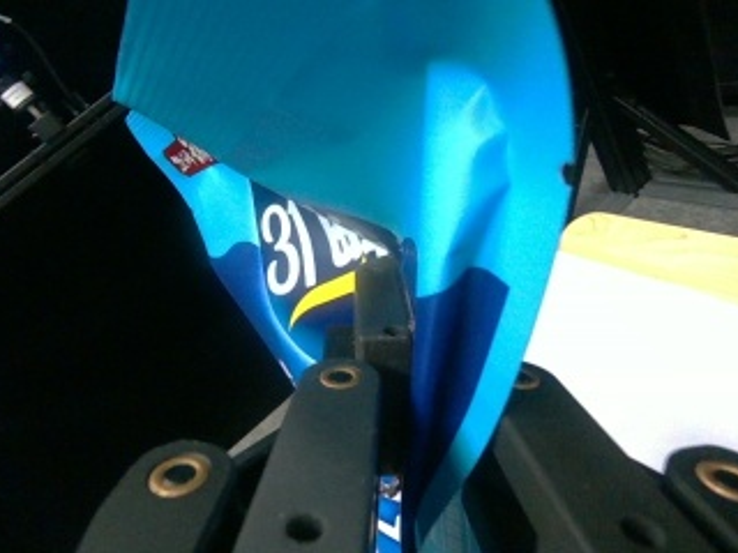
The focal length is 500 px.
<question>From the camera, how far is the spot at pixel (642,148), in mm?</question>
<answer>1359</answer>
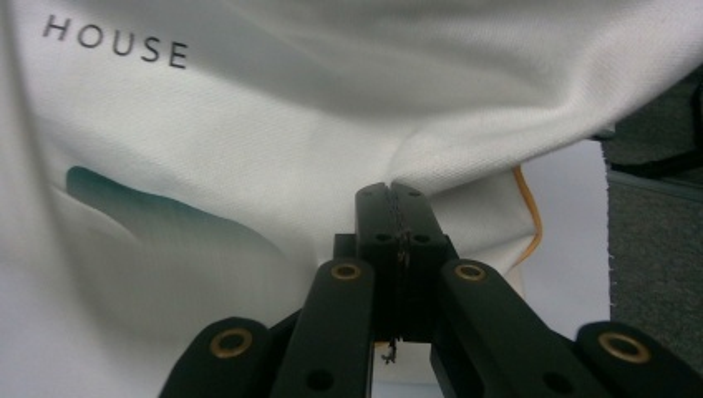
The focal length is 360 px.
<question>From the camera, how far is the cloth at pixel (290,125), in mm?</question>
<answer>161</answer>
